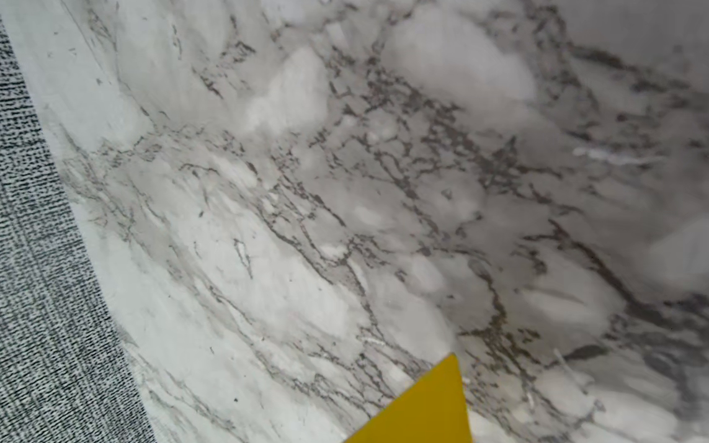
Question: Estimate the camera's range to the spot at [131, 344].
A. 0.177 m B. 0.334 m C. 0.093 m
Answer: B

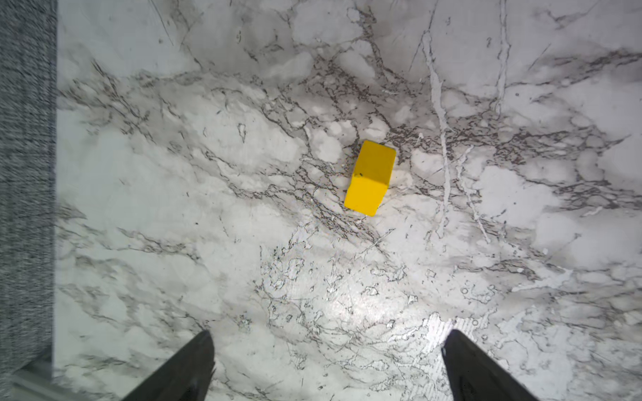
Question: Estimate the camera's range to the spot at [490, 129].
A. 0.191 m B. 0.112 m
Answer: A

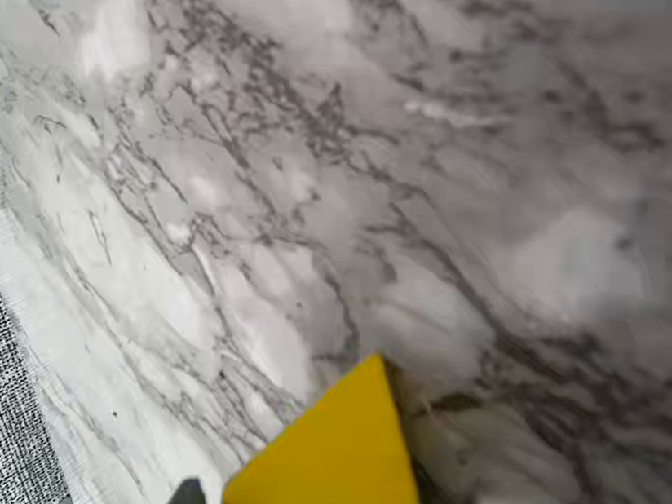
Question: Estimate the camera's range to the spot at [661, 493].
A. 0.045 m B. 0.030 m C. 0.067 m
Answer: C

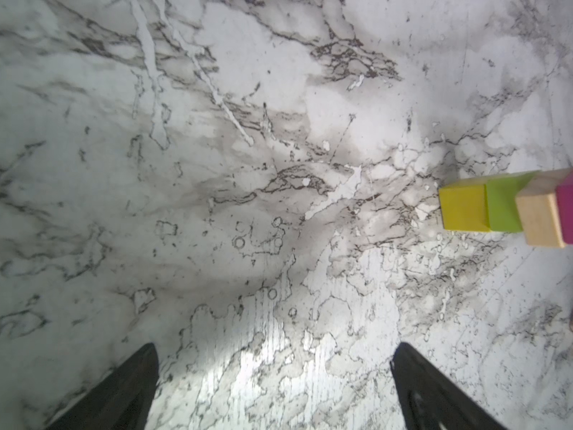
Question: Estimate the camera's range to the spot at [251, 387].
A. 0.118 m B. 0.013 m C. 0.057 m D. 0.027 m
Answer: A

